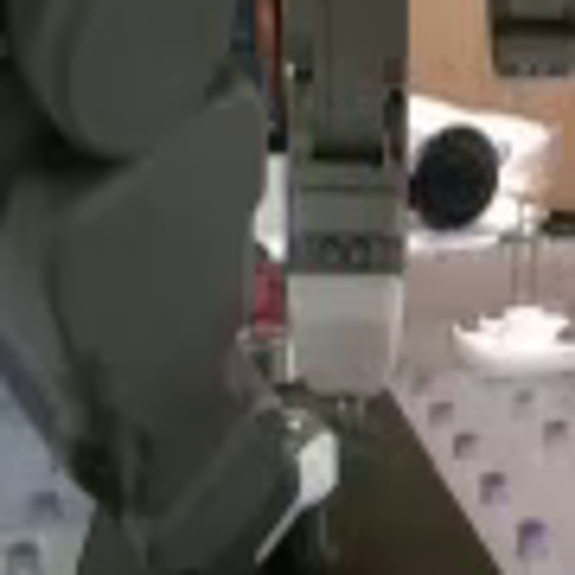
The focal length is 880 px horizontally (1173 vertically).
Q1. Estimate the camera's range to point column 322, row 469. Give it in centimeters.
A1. Approx. 14.6 cm.

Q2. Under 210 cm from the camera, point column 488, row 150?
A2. Yes.

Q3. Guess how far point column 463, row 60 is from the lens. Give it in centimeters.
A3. Approx. 266.5 cm.

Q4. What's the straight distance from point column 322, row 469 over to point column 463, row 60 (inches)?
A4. Approx. 103.6 in.

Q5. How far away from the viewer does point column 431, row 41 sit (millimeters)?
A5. Approx. 2653 mm.

